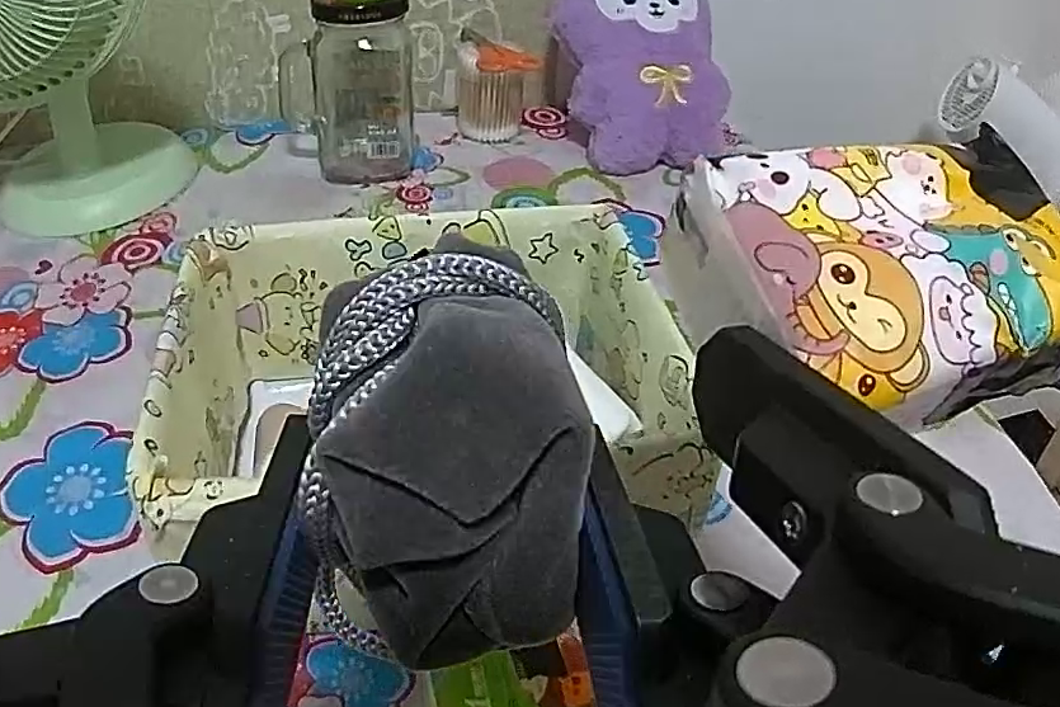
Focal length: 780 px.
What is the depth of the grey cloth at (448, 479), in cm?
9.0
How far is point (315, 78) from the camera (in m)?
0.56
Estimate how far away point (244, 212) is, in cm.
56.4
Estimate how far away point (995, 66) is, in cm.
60.4
